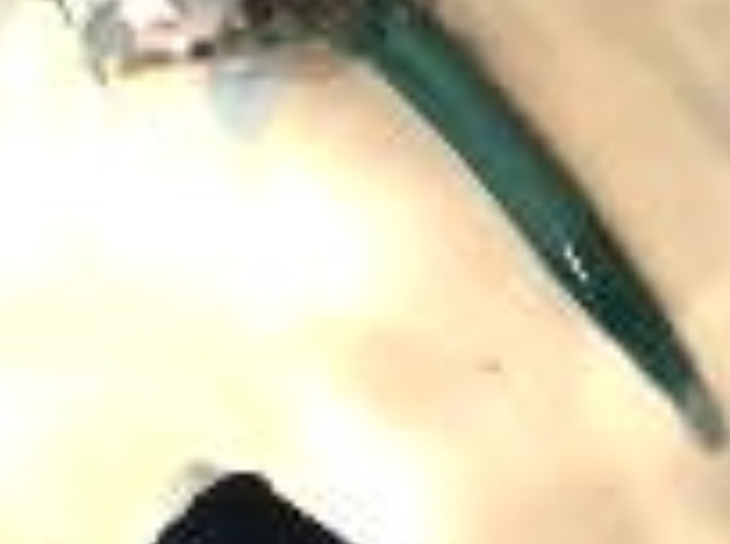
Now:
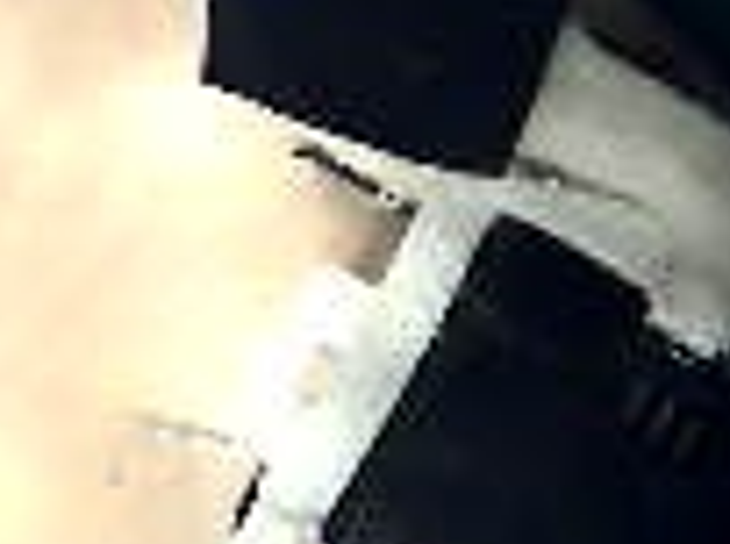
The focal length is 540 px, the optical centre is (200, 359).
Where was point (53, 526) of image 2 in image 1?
[415, 402]
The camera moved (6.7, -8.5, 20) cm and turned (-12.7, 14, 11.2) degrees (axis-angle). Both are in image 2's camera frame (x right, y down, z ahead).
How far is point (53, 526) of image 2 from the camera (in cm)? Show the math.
Match in image 1: (415, 402)
Lens distortion: too large to triangulate
Depth ≈ 9.1 cm
